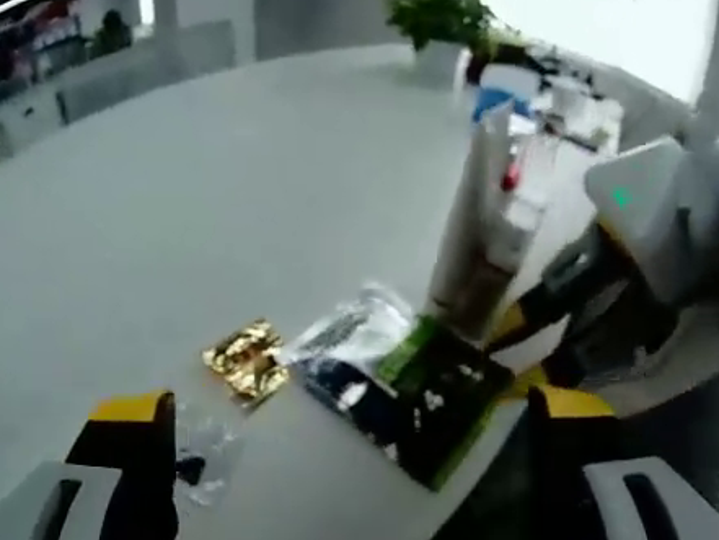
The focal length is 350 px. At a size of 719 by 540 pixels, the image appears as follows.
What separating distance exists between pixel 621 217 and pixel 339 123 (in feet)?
1.88

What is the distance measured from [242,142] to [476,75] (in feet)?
2.66

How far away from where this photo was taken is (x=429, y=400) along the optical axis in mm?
240

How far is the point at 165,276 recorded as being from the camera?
311 mm

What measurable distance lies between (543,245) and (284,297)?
1.001 ft

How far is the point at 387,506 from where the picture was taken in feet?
0.61

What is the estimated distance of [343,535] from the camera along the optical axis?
17.0 centimetres

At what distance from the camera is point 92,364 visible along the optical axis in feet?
0.75

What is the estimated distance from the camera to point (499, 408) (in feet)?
0.78

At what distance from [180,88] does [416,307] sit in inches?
37.51

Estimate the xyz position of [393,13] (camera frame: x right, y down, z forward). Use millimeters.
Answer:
(117, -771, 839)

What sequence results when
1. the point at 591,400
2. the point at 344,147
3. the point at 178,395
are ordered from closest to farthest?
the point at 591,400 → the point at 178,395 → the point at 344,147

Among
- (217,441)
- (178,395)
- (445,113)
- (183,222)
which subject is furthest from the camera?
(445,113)

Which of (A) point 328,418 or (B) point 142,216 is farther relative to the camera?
(B) point 142,216

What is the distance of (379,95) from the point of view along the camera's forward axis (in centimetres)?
75.5

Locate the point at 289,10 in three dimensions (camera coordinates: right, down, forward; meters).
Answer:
(-0.596, -2.303, 2.407)

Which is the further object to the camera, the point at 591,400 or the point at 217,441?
the point at 217,441

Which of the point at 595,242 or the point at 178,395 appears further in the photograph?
the point at 178,395

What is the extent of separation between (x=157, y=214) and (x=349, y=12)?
8.805ft

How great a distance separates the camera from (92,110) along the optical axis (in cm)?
78.5

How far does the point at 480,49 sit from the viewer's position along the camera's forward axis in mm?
852

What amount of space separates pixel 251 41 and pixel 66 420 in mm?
2991

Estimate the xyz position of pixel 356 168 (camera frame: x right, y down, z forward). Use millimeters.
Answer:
(-4, -143, 477)
